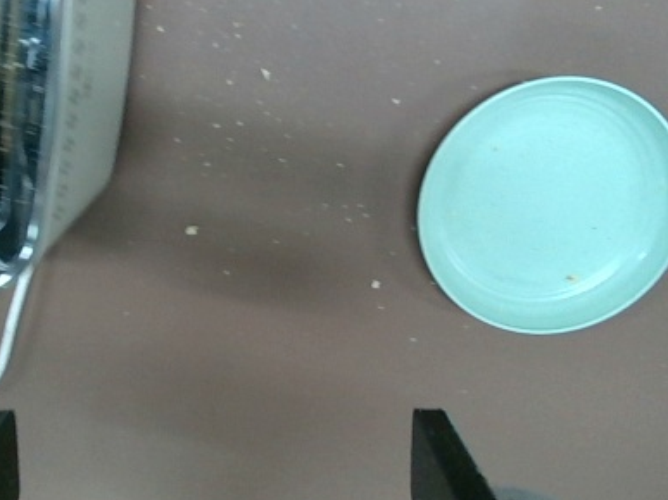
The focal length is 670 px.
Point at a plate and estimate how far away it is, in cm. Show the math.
Pixel: (554, 199)
Endpoints: (554, 78), (554, 331)
Size in pixels = 331 - 78 = 253 px
Physical size ≈ 19.9 cm
Distance = focal length * physical size / size in pixels = 670 * 19.9 / 253 = 52.7 cm
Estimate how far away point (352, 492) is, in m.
0.58
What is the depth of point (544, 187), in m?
0.50
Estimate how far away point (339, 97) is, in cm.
49.4
